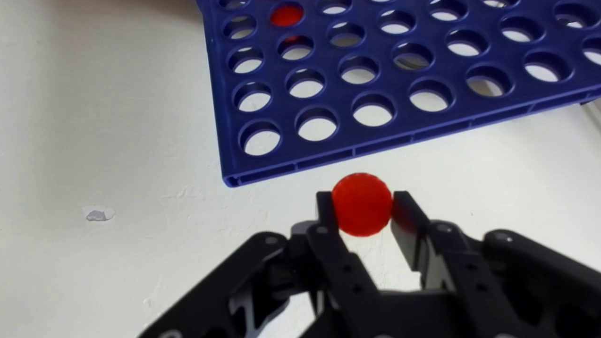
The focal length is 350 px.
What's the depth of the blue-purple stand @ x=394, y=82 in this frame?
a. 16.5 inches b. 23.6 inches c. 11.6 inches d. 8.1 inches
d
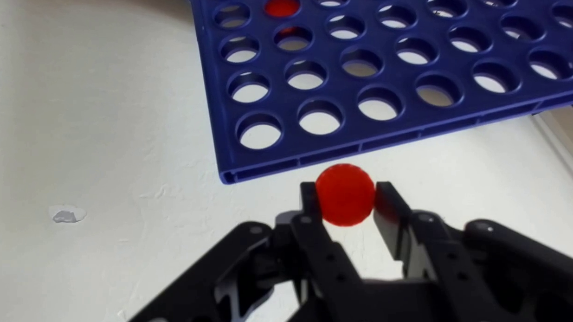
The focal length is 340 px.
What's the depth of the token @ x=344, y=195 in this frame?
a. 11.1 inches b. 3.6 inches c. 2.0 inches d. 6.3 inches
d
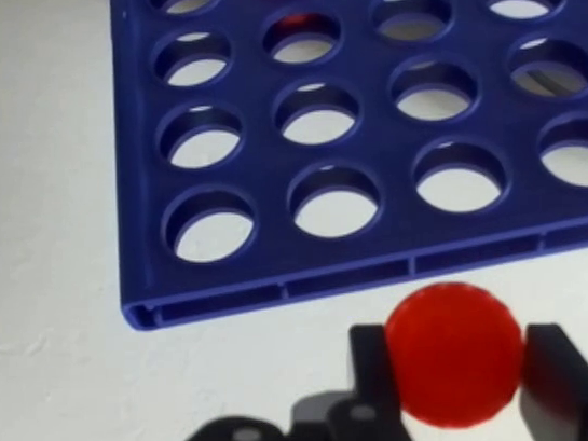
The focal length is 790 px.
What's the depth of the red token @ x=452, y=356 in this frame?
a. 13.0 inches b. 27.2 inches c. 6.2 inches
c
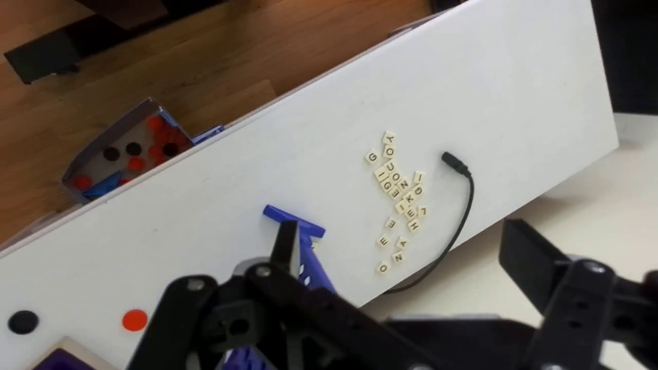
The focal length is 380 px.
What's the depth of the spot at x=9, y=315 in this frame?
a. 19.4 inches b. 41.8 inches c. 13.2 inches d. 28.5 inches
a
